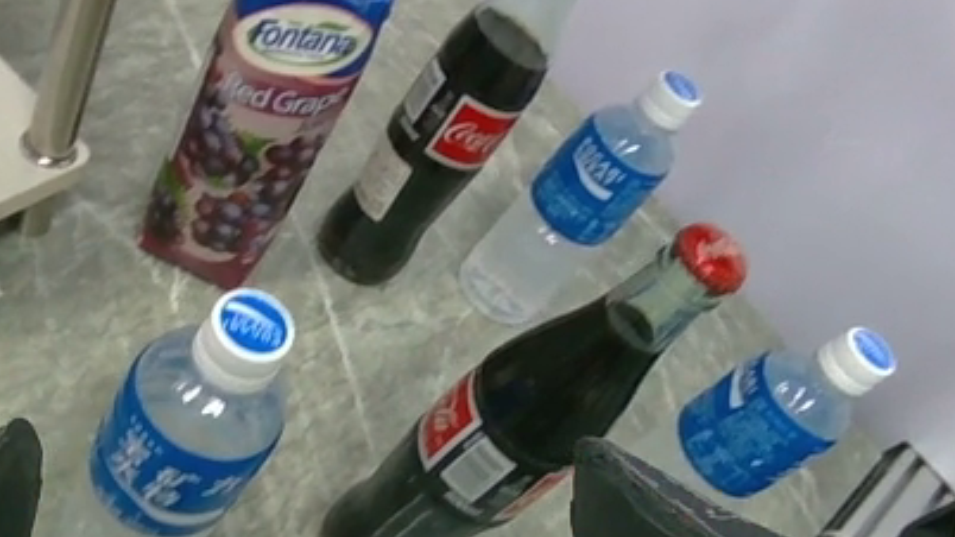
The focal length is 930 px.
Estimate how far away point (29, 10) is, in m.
0.656
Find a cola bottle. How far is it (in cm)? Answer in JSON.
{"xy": [492, 445], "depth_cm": 38.5}
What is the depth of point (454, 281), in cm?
68.6
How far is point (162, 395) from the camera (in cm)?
33.1
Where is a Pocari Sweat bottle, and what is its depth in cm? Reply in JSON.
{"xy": [614, 160], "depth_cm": 56.4}
